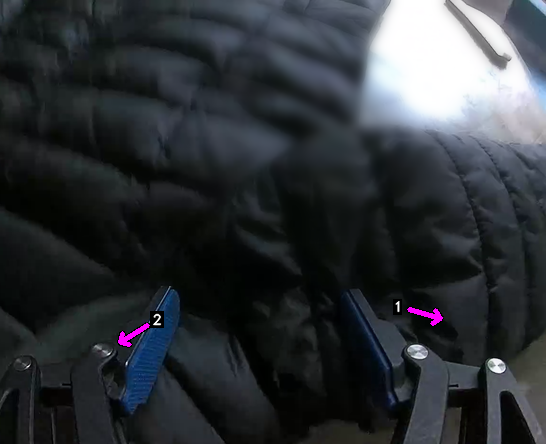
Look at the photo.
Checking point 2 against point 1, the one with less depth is point 2.
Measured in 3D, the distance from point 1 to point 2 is 0.117 meters.
